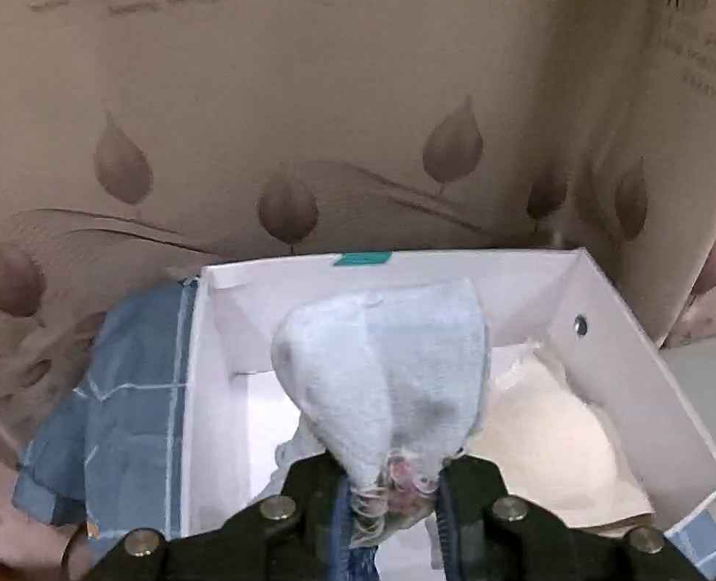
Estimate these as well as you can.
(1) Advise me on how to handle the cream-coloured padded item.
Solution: Grip it gently by its thin edge so the soft, rounded shape isn't crushed.
(2) Estimate depth: the white box @ x=678, y=419.
Solution: I'd estimate 223 millimeters.
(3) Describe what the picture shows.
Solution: A black two-fingered gripper holds a folded pale blue cloth above an open white box containing a cream padded item, with a blue cloth with white lines on the left and a brown leaf-patterned fabric behind.
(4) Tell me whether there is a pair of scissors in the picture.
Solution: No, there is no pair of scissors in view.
(5) The curtain @ x=327, y=39 — depth?
Solution: Somewhere near 293 millimeters.
